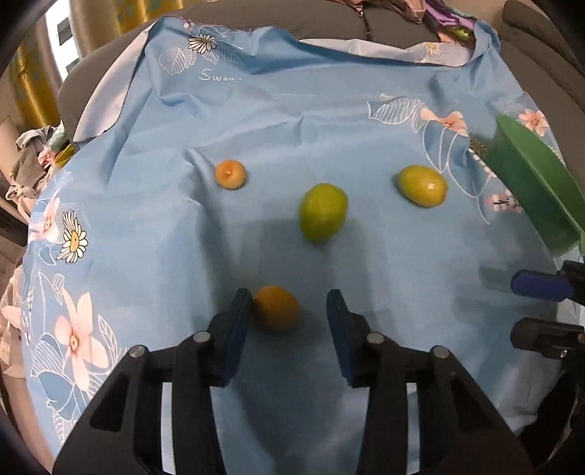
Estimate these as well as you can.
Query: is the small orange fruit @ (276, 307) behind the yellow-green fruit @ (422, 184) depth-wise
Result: No.
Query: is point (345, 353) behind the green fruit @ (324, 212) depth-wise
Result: No.
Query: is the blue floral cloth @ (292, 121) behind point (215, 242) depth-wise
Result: Yes.
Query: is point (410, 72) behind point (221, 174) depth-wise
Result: Yes.
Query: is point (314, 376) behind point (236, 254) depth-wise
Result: No.
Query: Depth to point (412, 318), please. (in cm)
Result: About 12.7cm from the camera.
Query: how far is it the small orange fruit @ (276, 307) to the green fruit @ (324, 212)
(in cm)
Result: Around 6.5cm, point to point.
